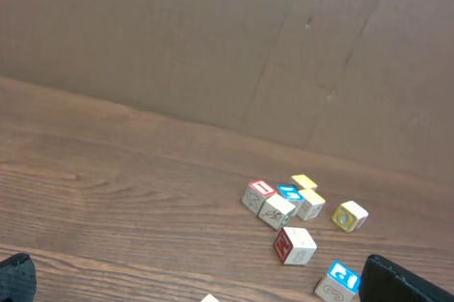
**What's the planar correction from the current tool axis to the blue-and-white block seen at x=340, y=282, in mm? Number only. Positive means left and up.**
-144, -167

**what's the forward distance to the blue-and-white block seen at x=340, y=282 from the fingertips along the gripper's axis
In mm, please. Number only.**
150

